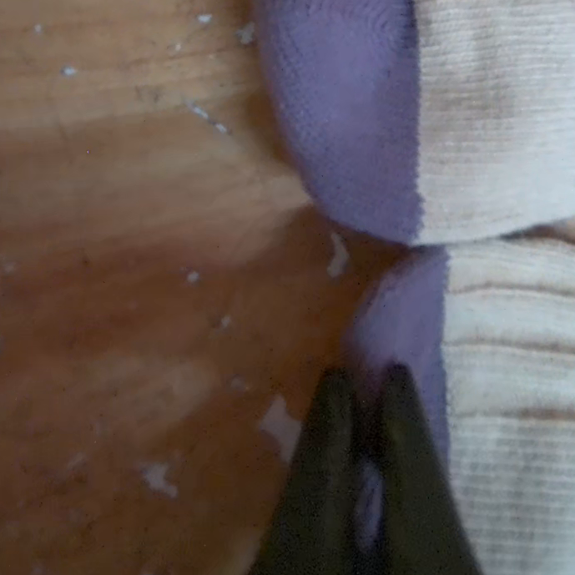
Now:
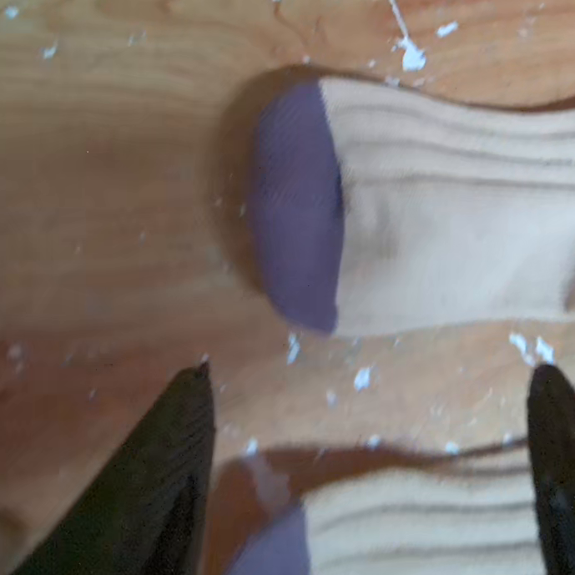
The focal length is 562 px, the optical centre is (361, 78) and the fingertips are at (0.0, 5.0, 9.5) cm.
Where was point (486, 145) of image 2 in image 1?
out of view
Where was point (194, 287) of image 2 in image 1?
[168, 162]
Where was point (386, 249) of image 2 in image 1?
[494, 102]
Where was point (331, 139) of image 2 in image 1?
out of view
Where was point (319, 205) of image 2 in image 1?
[380, 28]
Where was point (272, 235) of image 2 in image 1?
[302, 76]
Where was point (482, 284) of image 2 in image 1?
out of view
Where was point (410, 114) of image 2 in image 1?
out of view
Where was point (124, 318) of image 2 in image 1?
[43, 215]
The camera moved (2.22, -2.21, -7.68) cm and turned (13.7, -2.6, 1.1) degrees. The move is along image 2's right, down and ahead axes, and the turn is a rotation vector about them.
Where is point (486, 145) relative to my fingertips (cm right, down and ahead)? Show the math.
Match in image 1: out of view, so can't triangulate
Depth ≈ 20.9 cm
Right of the camera ≈ 4.7 cm
Down from the camera ≈ 2.3 cm
Offset = (right, down, depth) − fingertips = (4.7, 2.3, 20.9) − (0.0, 5.0, 9.5) = (4.7, -2.7, 11.4) cm
If I closed now, would that point be between the fingertips? no
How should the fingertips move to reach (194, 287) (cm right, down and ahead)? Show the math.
Match in image 1: (168, 162)
Lens distortion: small, but non-square pixels can throw off triangulation
Depth ≈ 17.1 cm
Right of the camera ≈ -5.1 cm
Down from the camera ≈ 6.0 cm
Offset = (right, down, depth) − fingertips = (-5.1, 6.0, 17.1) − (0.0, 5.0, 9.5) = (-5.1, 1.0, 7.6) cm
If I closed now, would that point be between the fingertips? no
